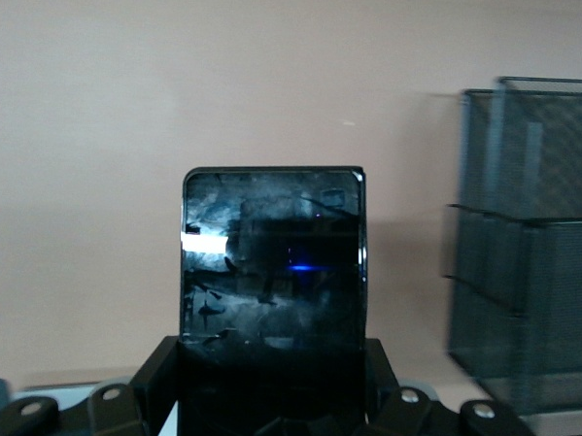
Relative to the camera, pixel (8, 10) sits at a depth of 37.7cm.
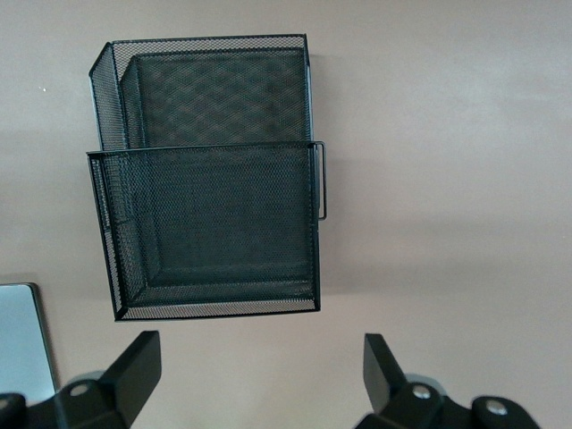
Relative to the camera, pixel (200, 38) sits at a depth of 43.3cm.
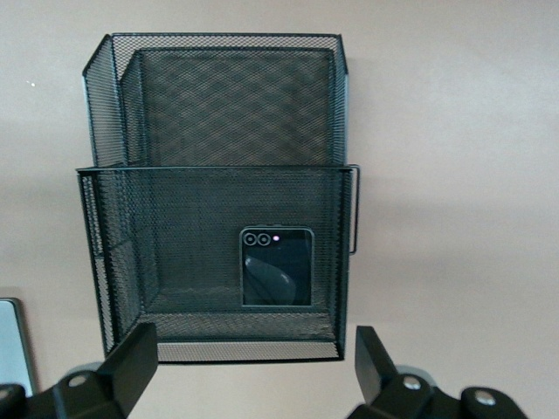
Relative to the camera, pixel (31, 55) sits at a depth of 41.7cm.
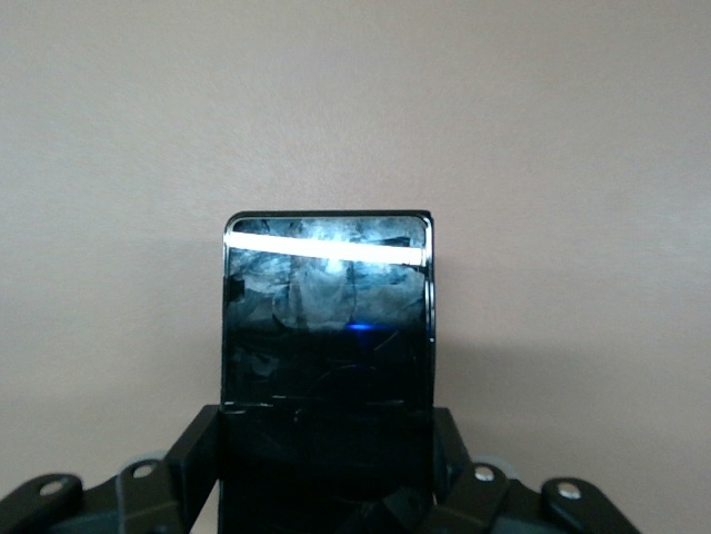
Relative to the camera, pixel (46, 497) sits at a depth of 9.9cm.
